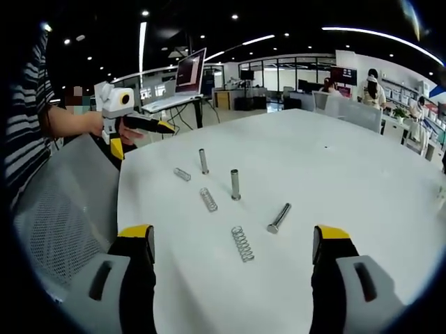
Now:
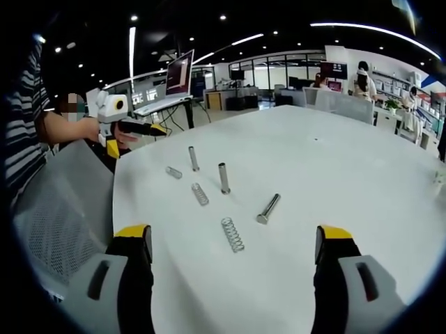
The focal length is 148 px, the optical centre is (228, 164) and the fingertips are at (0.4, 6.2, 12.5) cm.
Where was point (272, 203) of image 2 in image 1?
[283, 213]
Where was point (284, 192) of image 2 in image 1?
[294, 201]
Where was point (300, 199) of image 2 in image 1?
[309, 209]
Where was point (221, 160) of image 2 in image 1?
[234, 166]
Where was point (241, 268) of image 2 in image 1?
[250, 277]
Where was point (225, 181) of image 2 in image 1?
[236, 188]
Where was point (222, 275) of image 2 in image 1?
[230, 284]
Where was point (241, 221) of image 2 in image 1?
[251, 230]
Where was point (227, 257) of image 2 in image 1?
[235, 266]
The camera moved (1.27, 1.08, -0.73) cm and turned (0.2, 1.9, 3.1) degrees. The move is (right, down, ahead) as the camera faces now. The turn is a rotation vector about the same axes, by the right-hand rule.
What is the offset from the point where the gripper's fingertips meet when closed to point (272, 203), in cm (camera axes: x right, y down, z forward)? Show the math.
Match in image 1: (283, 213)
Lens distortion: small
With the camera's turn undone = (283, 213) rotated by (-0.2, -1.9, -3.1) degrees = (280, 210)
Parallax in x = 280 − 272 = 8 px, too small to triangulate
Depth by eye ≈ 21.9 cm
Right of the camera ≈ 7.0 cm
Down from the camera ≈ 6.2 cm
From the fingertips = (right, down, depth) − fingertips = (7.0, 6.2, 21.9) − (0.4, 6.2, 12.5) = (6.6, 0.0, 9.4) cm
Would closing now pinch that exact spot? no
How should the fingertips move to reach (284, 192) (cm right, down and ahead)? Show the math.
Match in image 1: (294, 201)
Lens distortion: small
With the camera's turn undone = (294, 201) rotated by (-0.2, -1.9, -3.1) degrees = (290, 198)
Parallax in x = 290 − 284 = 6 px, too small to triangulate
Depth by eye ≈ 24.6 cm
Right of the camera ≈ 10.0 cm
Down from the camera ≈ 5.0 cm
From the fingertips = (right, down, depth) − fingertips = (10.0, 5.0, 24.6) − (0.4, 6.2, 12.5) = (9.6, -1.2, 12.1) cm
Would closing now pinch that exact spot? no
